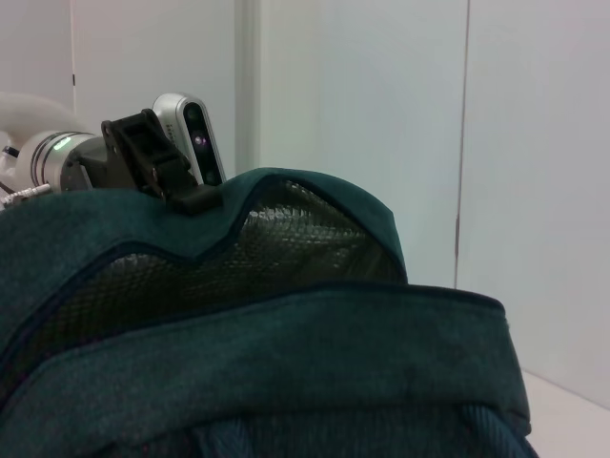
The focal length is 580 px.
Prompt: Along the optical axis, what's the offset from the surface at [568, 294] to the surface at [294, 117]?
Response: 18.0 in

Prompt: Give the depth of the surface at [458, 69] relative to the camera.
Response: 25.0 in

Prompt: Depth of the surface at [568, 102] from the viewer?
Response: 20.5 in

